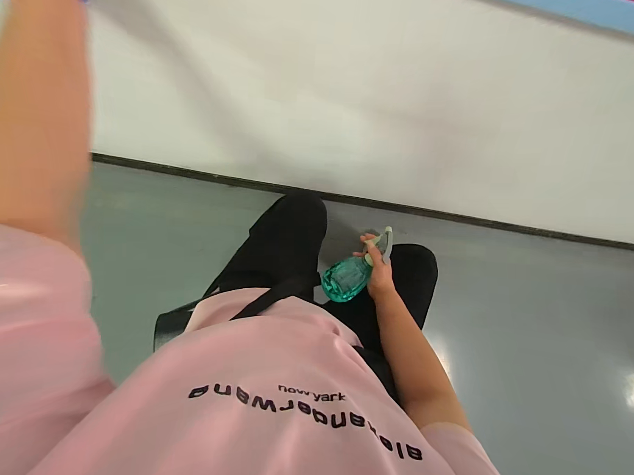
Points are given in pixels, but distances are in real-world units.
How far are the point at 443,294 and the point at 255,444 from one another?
1.458 metres

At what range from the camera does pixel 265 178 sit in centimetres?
94.4

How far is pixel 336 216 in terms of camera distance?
121.1cm

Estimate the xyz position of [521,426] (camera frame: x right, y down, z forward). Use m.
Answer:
(0.906, 0.839, 1.231)

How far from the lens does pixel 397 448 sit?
0.842ft

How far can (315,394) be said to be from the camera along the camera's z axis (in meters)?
0.281

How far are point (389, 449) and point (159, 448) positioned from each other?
0.191 metres

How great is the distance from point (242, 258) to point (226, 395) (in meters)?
0.415

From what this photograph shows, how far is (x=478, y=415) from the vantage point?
4.532 ft

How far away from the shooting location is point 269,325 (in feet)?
1.250

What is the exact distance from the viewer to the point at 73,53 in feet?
0.862

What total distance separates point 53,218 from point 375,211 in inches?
41.37

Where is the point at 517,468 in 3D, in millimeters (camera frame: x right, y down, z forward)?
(899, 1034, 1247)

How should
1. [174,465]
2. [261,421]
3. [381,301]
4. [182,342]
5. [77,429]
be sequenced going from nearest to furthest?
[77,429] < [174,465] < [261,421] < [182,342] < [381,301]

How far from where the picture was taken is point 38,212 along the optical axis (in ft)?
0.887

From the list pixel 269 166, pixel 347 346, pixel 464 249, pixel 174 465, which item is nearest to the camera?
pixel 174 465

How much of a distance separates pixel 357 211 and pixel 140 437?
109.0 centimetres

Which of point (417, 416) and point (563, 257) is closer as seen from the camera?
point (417, 416)

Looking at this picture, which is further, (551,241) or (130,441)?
(551,241)

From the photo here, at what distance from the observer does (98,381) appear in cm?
20.9

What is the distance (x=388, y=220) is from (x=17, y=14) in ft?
3.652

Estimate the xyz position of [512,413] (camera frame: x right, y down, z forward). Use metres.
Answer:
(0.881, 0.795, 1.254)

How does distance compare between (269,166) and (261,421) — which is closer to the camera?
(261,421)
